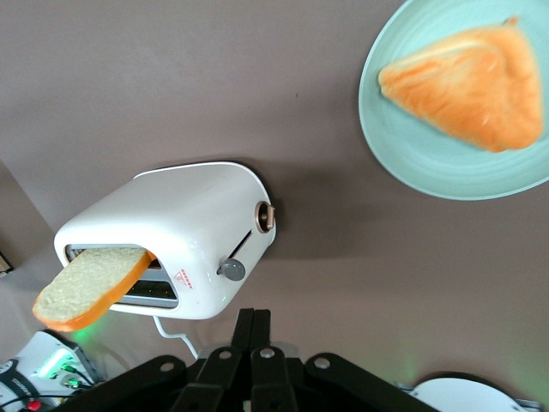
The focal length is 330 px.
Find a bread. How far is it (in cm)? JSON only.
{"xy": [472, 83], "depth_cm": 26.4}
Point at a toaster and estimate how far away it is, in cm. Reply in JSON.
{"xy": [202, 216], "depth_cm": 32.7}
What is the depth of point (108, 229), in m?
0.34
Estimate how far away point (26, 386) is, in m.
0.91
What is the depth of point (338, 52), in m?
0.32
